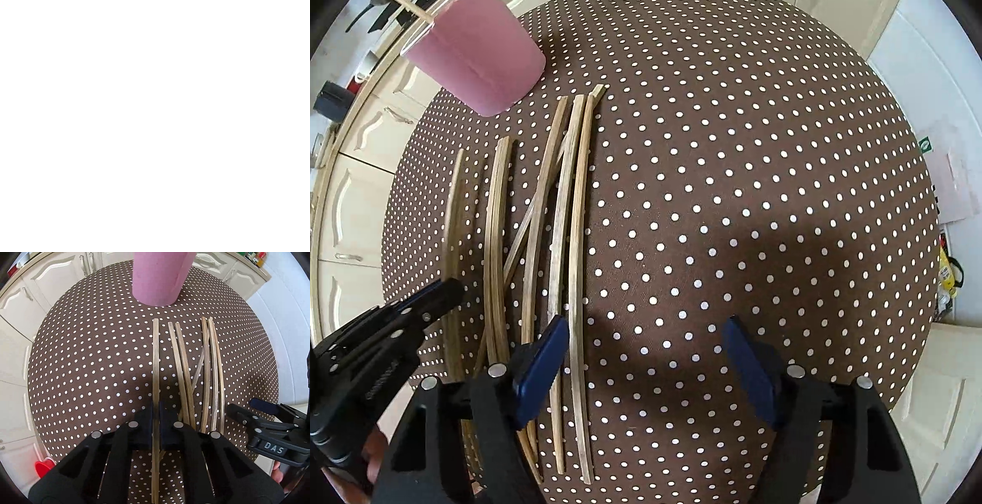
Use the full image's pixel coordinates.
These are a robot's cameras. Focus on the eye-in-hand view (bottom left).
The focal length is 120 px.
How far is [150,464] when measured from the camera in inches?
4.29

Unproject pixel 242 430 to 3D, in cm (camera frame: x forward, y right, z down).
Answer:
(13.8, 14.1, 9.5)

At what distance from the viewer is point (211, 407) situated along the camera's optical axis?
13.7cm

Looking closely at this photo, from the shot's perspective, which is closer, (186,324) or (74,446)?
(74,446)

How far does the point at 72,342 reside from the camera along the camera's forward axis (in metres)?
0.125

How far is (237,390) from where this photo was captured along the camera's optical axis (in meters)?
0.150

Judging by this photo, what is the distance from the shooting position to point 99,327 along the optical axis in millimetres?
135

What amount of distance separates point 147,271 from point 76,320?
11.6cm

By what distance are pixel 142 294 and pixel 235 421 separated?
22.7 centimetres

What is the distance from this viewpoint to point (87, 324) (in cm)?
13.4

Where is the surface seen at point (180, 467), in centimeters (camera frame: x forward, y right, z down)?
(11.2, 3.1, 12.1)

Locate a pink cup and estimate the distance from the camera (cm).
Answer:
[159, 277], 11.0 cm

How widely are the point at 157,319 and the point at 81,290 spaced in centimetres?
15.5

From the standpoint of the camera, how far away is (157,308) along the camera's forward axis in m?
0.157

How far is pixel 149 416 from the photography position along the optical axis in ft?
0.284

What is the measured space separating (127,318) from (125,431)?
0.135 m

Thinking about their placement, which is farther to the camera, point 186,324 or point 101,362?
point 186,324

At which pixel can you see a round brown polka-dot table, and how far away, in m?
[87,368], 0.122 m

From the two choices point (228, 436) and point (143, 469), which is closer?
point (143, 469)
